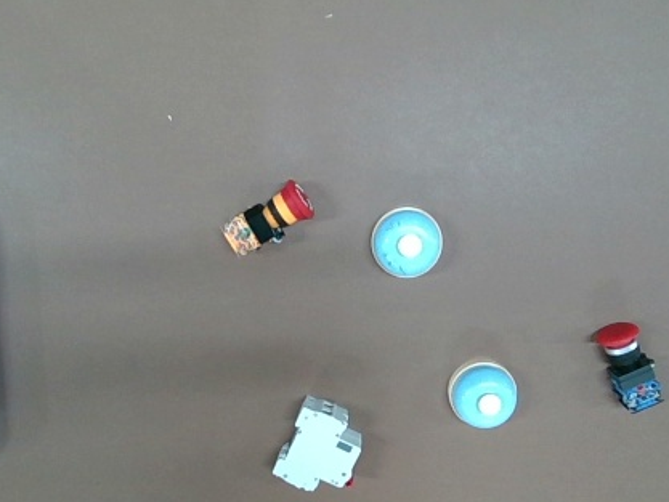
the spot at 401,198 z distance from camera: 56.3 centimetres
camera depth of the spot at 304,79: 55.9 centimetres
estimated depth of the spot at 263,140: 56.7 centimetres
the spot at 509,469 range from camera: 58.2 centimetres
